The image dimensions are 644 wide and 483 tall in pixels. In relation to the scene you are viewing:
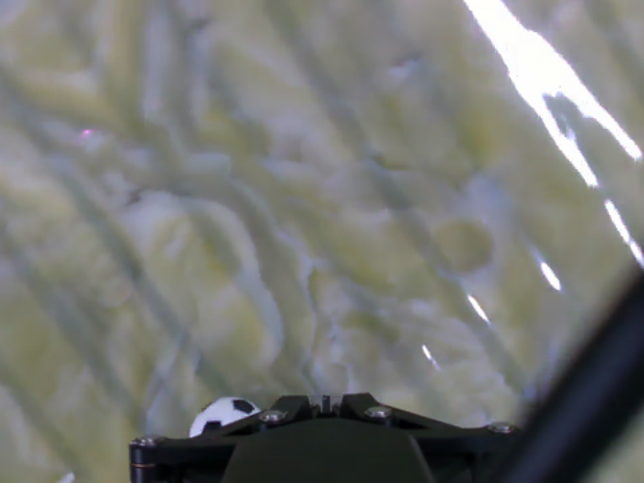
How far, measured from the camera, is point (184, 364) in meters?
0.28

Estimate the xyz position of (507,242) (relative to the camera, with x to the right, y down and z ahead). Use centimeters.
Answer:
(8.0, 0.0, 26.0)

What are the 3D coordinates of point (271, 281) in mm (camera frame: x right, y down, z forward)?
(-23, 18, 271)

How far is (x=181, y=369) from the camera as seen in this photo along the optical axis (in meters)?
0.28

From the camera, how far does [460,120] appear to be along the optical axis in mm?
254

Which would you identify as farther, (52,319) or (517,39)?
(52,319)

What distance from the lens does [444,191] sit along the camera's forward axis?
0.849 feet

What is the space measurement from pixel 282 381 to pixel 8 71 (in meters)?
0.18

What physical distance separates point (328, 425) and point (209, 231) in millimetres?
158

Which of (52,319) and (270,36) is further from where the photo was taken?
(52,319)

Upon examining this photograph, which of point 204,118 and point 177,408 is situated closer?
point 204,118

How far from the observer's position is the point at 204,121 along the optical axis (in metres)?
0.26

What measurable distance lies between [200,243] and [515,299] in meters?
0.14

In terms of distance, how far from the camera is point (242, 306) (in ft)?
0.90

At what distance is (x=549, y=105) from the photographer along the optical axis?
0.821 ft

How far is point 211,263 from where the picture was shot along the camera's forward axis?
27.2 centimetres

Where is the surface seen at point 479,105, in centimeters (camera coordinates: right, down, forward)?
(6.5, -5.7, 25.2)

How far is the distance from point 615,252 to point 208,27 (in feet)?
0.64

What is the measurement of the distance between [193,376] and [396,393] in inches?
3.69

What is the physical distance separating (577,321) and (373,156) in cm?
11.4

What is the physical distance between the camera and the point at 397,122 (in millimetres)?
256
